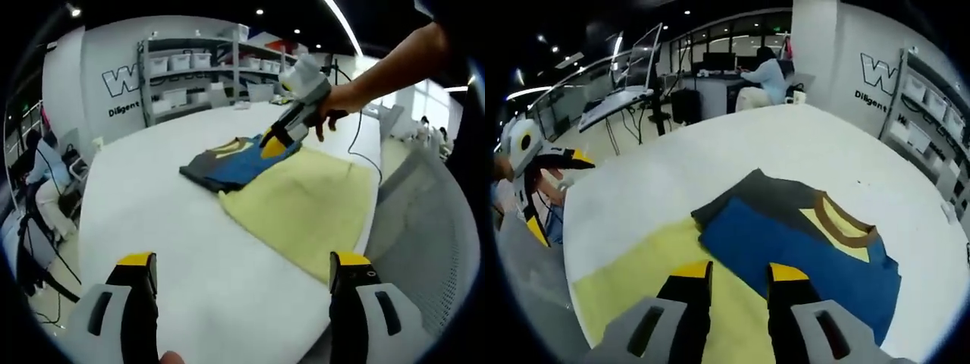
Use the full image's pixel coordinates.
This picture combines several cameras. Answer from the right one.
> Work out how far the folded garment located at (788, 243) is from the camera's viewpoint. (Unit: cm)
In this image, the depth of the folded garment located at (788, 243) is roughly 19.4cm.
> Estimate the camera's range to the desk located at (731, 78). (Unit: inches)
The range from the camera to the desk located at (731, 78) is 68.6in.
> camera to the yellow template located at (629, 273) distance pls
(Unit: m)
The yellow template located at (629, 273) sits 0.153m from the camera.
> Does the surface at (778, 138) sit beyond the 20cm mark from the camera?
yes
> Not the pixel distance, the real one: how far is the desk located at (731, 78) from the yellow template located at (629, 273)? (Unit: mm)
The Euclidean distance from the desk located at (731, 78) to the yellow template located at (629, 273) measures 2236mm.
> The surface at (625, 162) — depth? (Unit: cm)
Relative to the camera, the surface at (625, 162) sits at a depth of 32.7cm.
